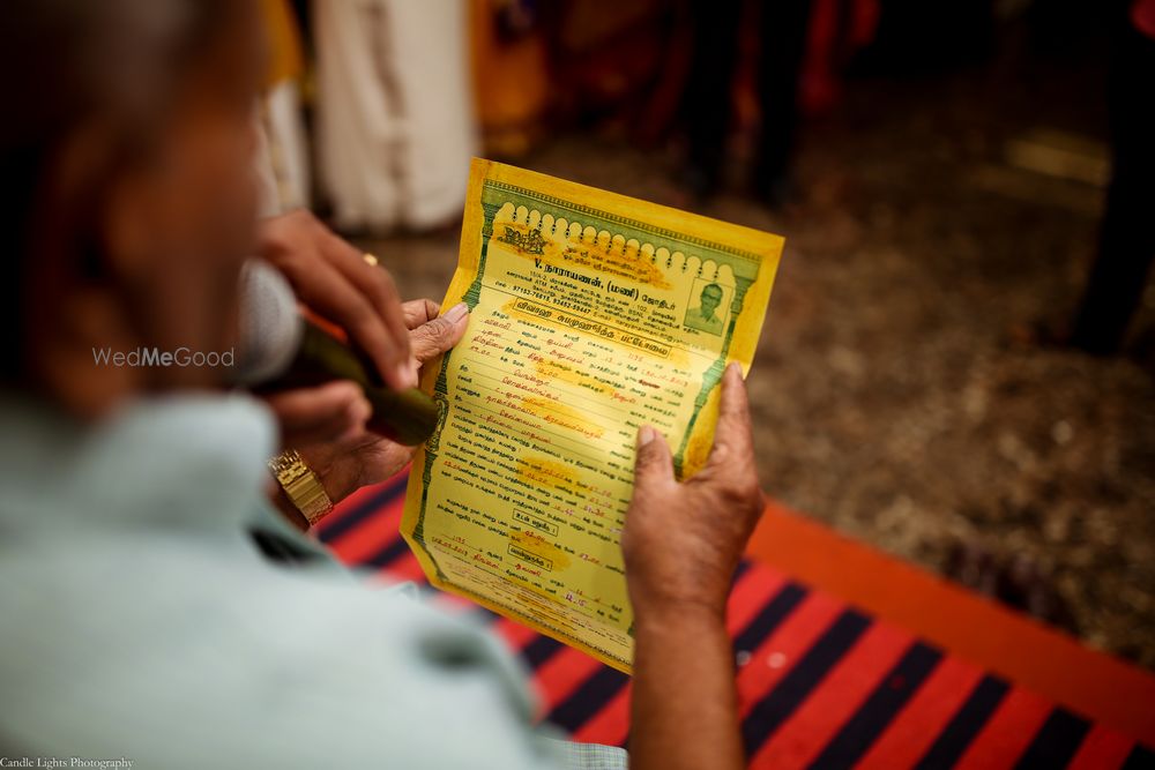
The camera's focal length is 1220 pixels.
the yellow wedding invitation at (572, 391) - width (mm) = 188
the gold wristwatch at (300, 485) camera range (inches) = 32
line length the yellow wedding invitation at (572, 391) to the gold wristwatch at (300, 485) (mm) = 191
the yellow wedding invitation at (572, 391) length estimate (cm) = 28
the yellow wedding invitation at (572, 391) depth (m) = 0.79
